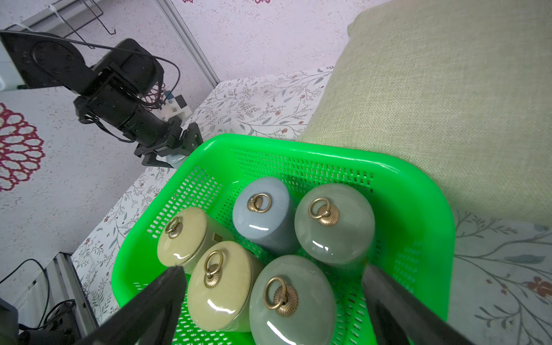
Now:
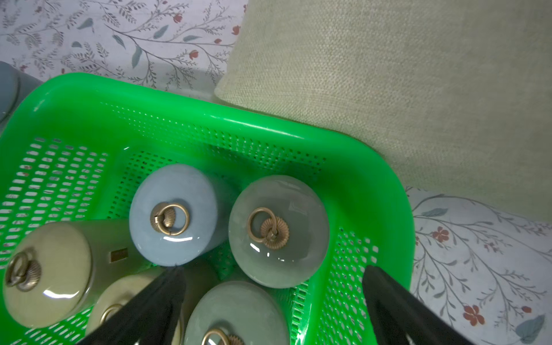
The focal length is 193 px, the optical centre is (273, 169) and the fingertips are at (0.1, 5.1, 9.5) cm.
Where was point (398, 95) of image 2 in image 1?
[421, 123]
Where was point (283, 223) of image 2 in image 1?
[334, 208]
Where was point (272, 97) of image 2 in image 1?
[332, 135]
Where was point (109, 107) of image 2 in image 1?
[234, 152]
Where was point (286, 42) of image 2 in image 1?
[342, 105]
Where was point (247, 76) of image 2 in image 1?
[317, 126]
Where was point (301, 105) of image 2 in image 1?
[351, 136]
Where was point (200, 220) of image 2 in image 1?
[277, 206]
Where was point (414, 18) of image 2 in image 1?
[425, 80]
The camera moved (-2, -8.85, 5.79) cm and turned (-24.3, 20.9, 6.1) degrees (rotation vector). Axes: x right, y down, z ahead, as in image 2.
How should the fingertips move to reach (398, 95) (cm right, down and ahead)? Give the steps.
In image 1: (421, 123)
Lens distortion: small
Corrected for the turn = (421, 123) rotated by (24.3, -20.9, -6.1) degrees = (339, 27)
Shift in y = 27 − 95 = -68 px
Pixels from centre = 27 − 169 = -142 px
Depth = (focal length × move down − pixels from centre × move ahead) ÷ shift = (193 × (-8.85) − (-142) × 5.79) ÷ (-68) = (-1708.05 − (-822.18)) ÷ (-68) = -885.87 ÷ (-68) = 13.0 cm
Right of the camera ≈ 8.4 cm
Down from the camera ≈ -4.6 cm
Offset = (right, down, depth) − fingertips = (8.4, -4.6, 13.0) − (0.1, 5.1, 9.5) = (8.3, -9.7, 3.5) cm
Between the fingers? no
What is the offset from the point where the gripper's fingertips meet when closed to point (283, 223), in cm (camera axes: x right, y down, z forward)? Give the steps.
In image 1: (334, 208)
Lens distortion: small
Corrected for the turn = (334, 208) rotated by (24.3, -20.9, -6.1) degrees = (260, 121)
Shift in y = 121 − 223 = -102 px
Pixels from centre = 121 − 169 = -48 px
Depth = (focal length × move down − pixels from centre × move ahead) ÷ shift = (193 × (-8.85) − (-48) × 5.79) ÷ (-102) = (-1708.05 − (-277.92)) ÷ (-102) = -1430.13 ÷ (-102) = 14.0 cm
Right of the camera ≈ 0.7 cm
Down from the camera ≈ 3.7 cm
Offset = (right, down, depth) − fingertips = (0.7, 3.7, 14.0) − (0.1, 5.1, 9.5) = (0.6, -1.4, 4.5) cm
Between the fingers? no
